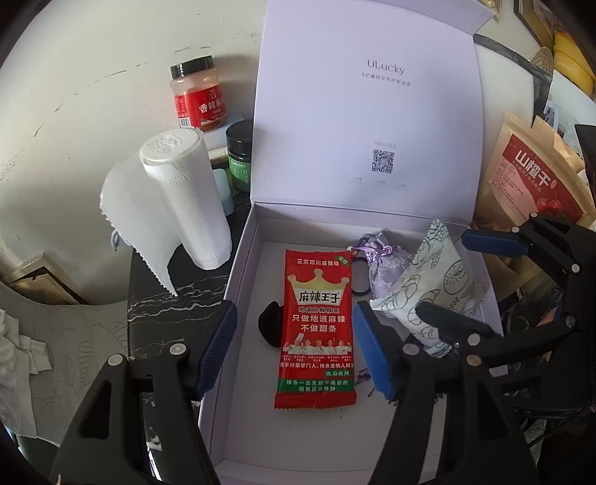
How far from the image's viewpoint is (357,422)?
13.6 cm

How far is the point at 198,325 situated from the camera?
191 mm

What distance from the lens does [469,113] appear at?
0.496ft

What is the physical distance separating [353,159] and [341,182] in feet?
0.077

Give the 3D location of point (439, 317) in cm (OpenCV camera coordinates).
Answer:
(8.5, 4.5, 11.0)

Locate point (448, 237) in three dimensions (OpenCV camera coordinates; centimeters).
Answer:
(12.0, -0.3, 15.0)

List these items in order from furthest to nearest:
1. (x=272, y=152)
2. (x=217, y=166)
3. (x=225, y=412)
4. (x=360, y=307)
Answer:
(x=217, y=166)
(x=272, y=152)
(x=225, y=412)
(x=360, y=307)

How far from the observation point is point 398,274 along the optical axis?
18.1 centimetres

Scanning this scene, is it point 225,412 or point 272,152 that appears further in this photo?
point 272,152

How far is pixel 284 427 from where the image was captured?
0.136m

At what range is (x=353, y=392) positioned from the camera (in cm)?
13.8

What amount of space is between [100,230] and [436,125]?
62.6 centimetres

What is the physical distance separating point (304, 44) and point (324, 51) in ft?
0.065

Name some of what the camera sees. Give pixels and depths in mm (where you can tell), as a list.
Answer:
- red packet (317, 328): 166 mm
- paper roll (186, 198): 153 mm
- lid (373, 112): 166 mm
- box (238, 269): 172 mm
- brown pouch (536, 179)

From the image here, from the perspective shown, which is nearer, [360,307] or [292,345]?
[360,307]

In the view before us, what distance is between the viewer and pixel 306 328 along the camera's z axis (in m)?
0.166

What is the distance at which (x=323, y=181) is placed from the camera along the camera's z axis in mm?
192

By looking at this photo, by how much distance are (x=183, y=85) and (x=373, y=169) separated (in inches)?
10.18
